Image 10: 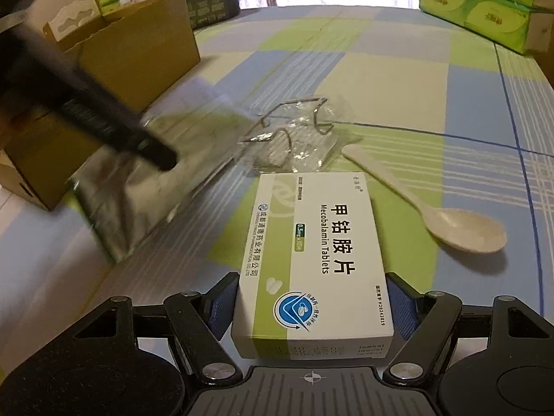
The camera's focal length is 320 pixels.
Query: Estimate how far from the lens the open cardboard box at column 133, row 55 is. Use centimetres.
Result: Approximately 33.3cm.
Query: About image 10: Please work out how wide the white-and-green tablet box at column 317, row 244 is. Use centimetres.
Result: Approximately 6.0cm.
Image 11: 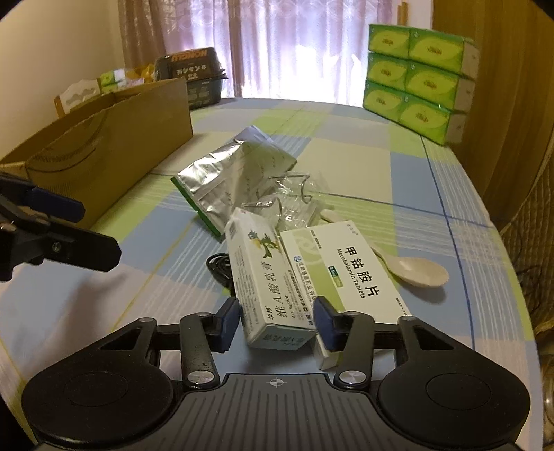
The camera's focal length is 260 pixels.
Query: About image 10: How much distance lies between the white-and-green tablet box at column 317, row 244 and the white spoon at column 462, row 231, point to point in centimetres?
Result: I get 10.2cm.
